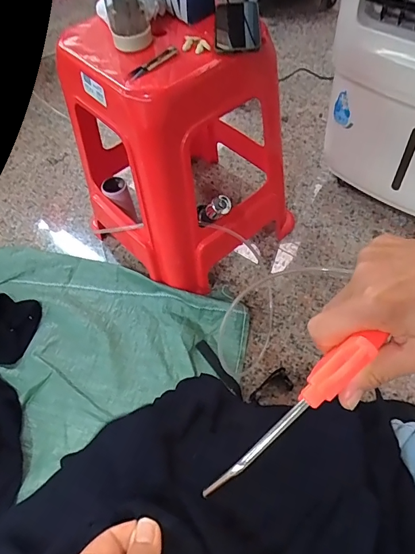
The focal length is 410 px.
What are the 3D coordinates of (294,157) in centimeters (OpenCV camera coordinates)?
(26.0, -35.9, 122.3)

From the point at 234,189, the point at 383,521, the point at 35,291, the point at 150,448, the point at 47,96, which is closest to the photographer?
the point at 383,521

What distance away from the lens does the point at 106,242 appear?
1079mm

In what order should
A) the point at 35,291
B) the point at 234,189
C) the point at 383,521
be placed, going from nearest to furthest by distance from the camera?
the point at 383,521, the point at 35,291, the point at 234,189

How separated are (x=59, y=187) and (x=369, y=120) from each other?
86.7 centimetres

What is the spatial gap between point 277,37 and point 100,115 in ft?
3.742

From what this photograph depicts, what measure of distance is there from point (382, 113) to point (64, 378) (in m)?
0.877

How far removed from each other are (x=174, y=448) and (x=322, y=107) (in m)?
1.246

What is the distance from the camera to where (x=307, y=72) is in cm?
143.0

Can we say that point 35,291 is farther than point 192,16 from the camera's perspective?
Yes

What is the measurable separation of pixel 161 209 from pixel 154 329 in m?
0.304

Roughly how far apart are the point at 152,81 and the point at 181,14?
13.8cm

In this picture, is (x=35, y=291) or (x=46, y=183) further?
(x=46, y=183)

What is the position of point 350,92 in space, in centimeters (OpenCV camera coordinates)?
(30.3, -38.9, 85.9)

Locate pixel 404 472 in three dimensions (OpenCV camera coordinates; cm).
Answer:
(18.0, 17.9, 37.2)

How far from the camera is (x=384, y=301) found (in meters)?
0.239

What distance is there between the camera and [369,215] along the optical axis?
1.077 meters

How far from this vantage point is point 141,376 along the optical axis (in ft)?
2.877

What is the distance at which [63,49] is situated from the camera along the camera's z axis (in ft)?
2.323

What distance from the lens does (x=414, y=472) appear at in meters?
0.378

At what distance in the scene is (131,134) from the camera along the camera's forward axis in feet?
2.202

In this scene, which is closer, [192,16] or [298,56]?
[192,16]

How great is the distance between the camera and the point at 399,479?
0.361 m
